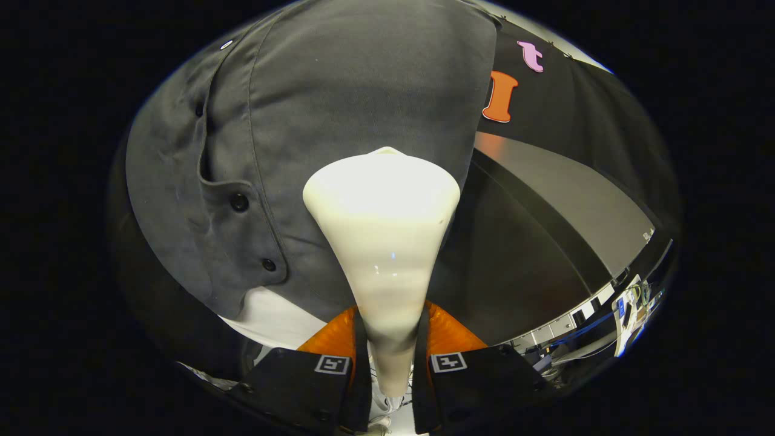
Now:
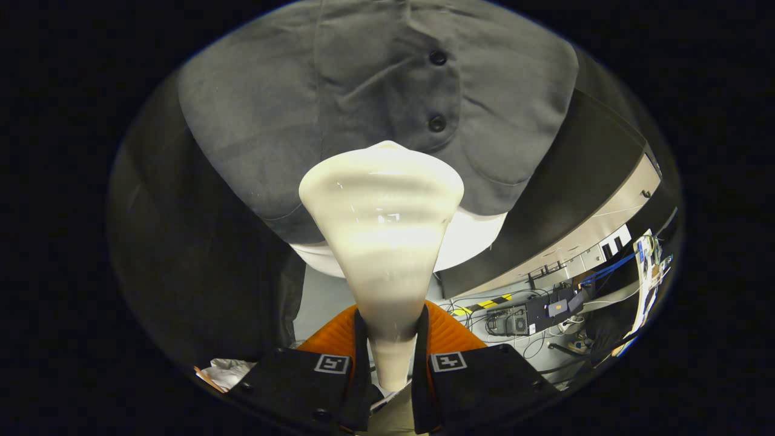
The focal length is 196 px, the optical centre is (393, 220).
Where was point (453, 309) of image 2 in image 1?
hidden
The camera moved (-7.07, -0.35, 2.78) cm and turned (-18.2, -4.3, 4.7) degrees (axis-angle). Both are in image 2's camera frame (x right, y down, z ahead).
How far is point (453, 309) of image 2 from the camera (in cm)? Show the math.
Same point in image 1: hidden, so can't triangulate
Estimated depth ≈ 93.8 cm
